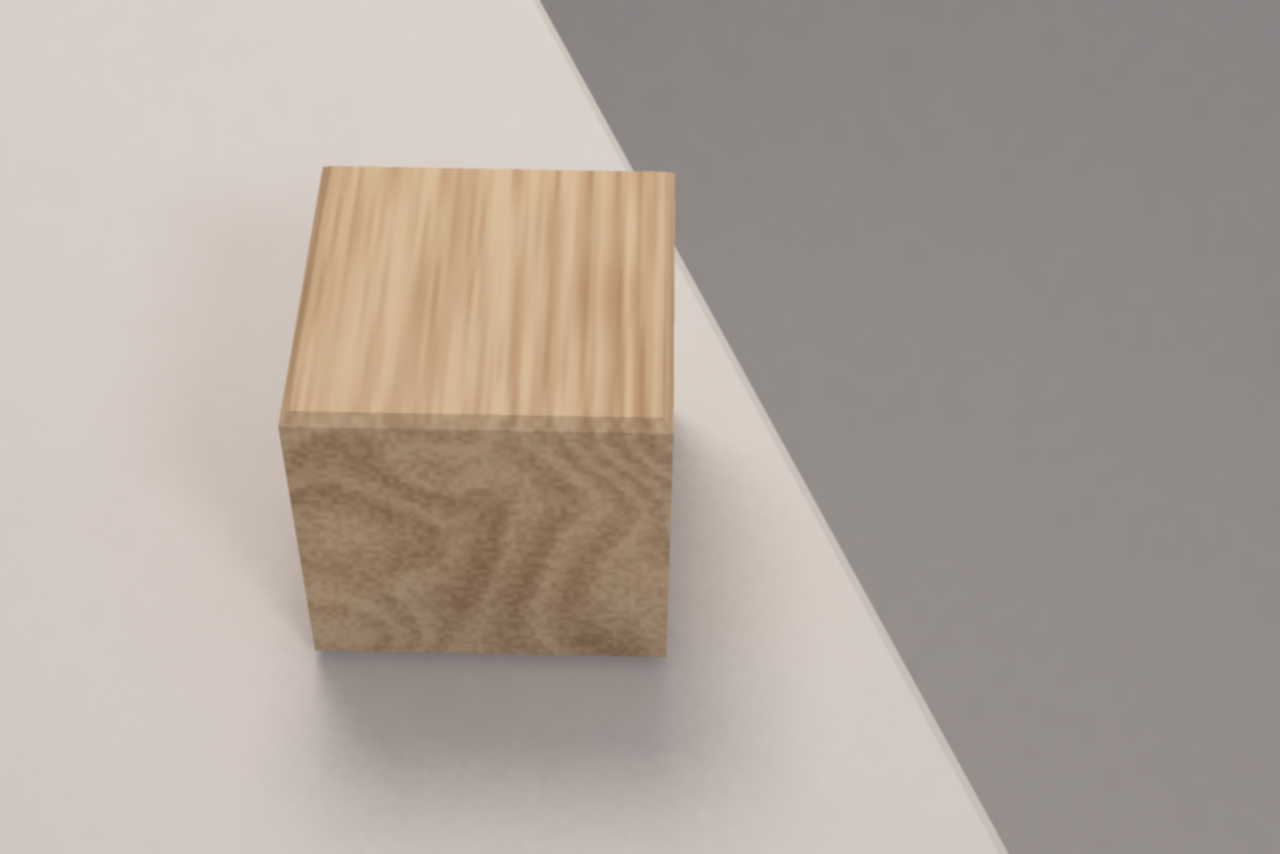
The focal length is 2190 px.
<question>From the camera's point of view, how much farther is the spot at (190, 163) than the block at pixel (485, 411)? I need it in inches.</question>
<answer>4.1 in</answer>
<question>how much further back is the spot at (1086, 188) compared to the spot at (510, 493)
I need it in inches.</question>
<answer>59.3 in</answer>
<question>Of the two, the spot at (564, 742) and the spot at (977, 167), which is closest to the camera?</question>
<answer>the spot at (564, 742)</answer>
<question>How far from the camera would you say the spot at (318, 273) is? I need it in inches.</question>
<answer>11.2 in</answer>
